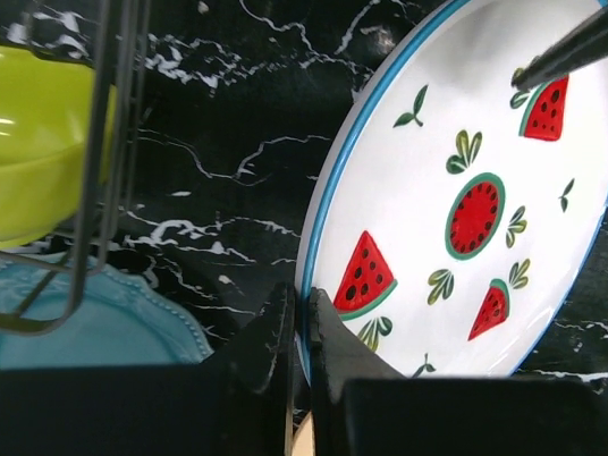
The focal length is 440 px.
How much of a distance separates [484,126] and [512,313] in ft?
0.368

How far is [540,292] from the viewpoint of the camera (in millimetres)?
236

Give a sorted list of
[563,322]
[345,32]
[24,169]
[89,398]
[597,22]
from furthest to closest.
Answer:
[563,322] > [345,32] > [24,169] > [597,22] > [89,398]

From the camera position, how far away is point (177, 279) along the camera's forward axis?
0.931 feet

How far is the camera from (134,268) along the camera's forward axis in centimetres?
28.4

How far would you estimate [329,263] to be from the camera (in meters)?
0.148

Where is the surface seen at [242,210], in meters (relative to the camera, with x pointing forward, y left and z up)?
(0.267, 0.037, 0.010)

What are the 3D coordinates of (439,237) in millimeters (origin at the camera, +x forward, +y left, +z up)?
(184, -57, -4)

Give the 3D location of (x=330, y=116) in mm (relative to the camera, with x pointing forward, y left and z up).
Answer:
(247, -15, 62)

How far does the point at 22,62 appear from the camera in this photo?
0.209 metres

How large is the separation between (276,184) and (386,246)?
4.37 inches

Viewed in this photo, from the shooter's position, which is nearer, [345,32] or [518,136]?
[518,136]

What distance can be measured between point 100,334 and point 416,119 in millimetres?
247

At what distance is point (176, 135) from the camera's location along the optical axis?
0.257m

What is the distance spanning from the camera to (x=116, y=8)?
0.133 m

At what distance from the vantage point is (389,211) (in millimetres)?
159

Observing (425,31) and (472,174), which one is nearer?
(425,31)

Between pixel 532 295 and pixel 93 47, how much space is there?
27.5 centimetres

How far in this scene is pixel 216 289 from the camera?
0.931 feet

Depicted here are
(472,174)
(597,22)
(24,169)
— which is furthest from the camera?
(472,174)

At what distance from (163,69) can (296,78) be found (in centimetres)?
7.4

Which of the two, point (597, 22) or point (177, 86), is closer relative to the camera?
point (597, 22)

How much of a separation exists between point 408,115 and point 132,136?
176 mm
